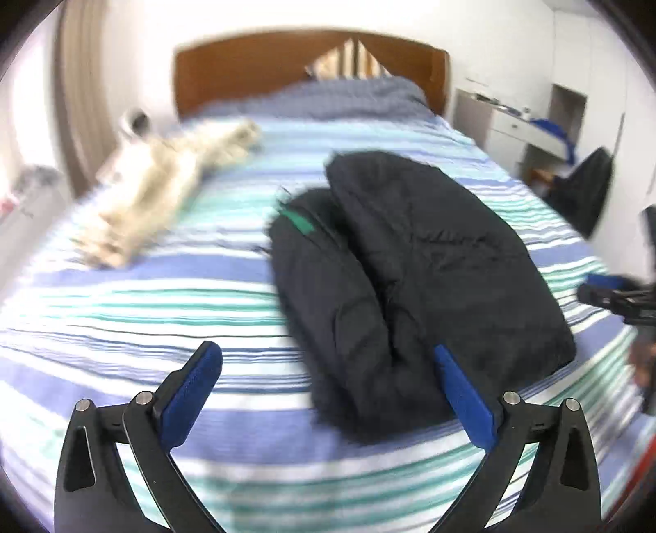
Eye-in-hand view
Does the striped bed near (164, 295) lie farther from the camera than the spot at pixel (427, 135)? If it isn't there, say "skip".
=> no
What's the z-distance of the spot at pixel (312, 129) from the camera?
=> 35.6 in
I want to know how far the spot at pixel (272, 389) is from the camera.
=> 7.9 in
